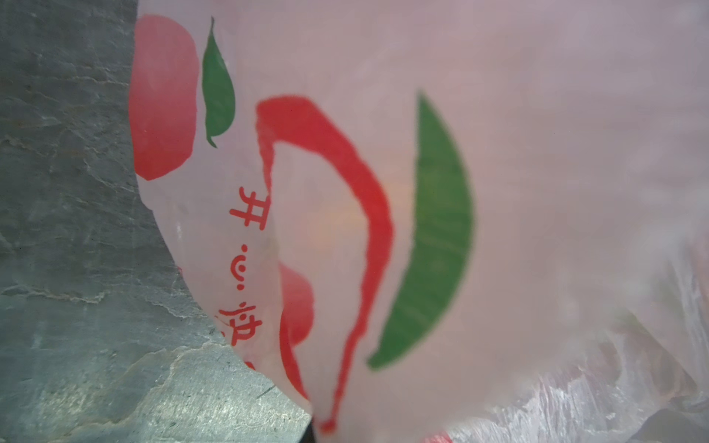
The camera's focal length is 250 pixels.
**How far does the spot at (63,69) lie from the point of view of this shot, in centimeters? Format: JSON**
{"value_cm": 13.2}

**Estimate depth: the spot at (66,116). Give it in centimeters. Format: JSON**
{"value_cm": 13.1}

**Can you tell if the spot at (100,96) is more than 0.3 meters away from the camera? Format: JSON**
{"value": false}

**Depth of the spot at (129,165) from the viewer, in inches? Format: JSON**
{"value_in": 5.6}

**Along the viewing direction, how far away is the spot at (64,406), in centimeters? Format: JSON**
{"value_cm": 12.2}

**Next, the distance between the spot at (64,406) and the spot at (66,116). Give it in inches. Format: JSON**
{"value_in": 5.4}

